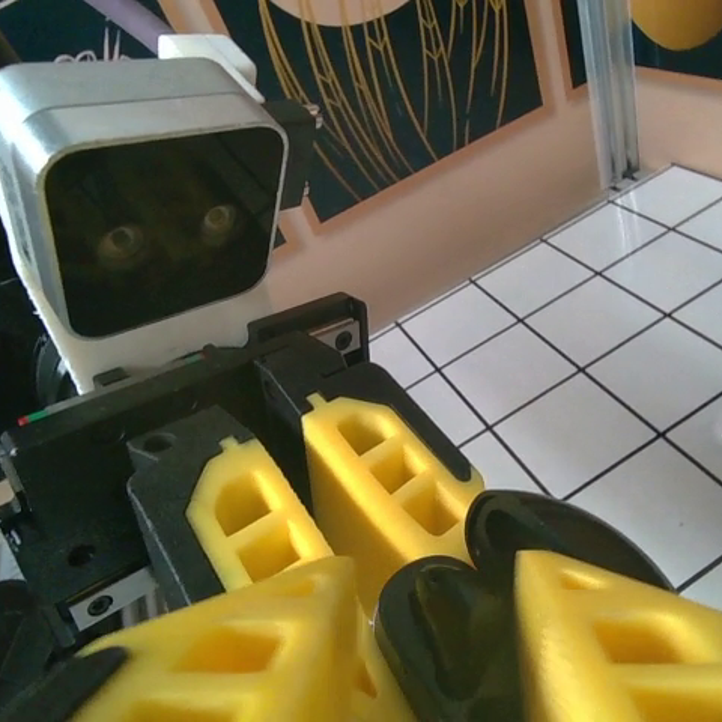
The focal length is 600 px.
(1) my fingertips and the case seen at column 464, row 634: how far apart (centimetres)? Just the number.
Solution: 0.8
